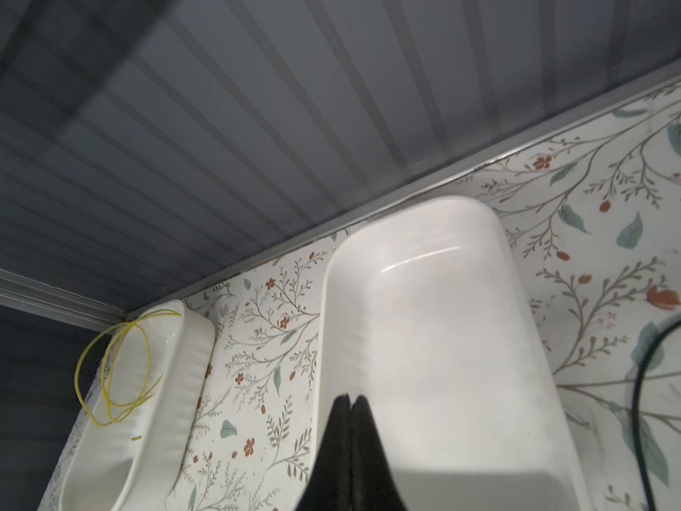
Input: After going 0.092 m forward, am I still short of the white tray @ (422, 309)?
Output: yep
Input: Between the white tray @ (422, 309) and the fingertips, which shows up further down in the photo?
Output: the fingertips
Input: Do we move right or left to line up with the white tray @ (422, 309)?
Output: right
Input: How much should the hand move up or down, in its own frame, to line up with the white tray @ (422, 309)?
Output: down by 0.088 m
